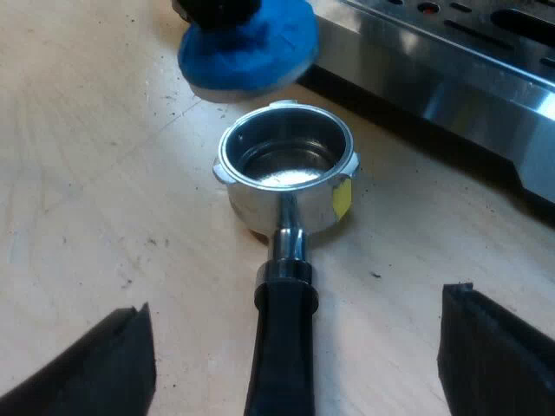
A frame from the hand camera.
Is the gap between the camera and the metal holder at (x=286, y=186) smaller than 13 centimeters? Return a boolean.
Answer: False
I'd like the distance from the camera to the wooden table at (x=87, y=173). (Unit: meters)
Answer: 0.280 meters
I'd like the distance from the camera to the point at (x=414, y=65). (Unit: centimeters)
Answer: 25.3 centimeters
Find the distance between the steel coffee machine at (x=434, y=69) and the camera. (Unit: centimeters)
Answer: 24.8 centimeters
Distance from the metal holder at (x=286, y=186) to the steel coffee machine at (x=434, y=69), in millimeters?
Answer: 94 millimeters
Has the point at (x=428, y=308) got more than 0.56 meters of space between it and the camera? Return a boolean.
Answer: False
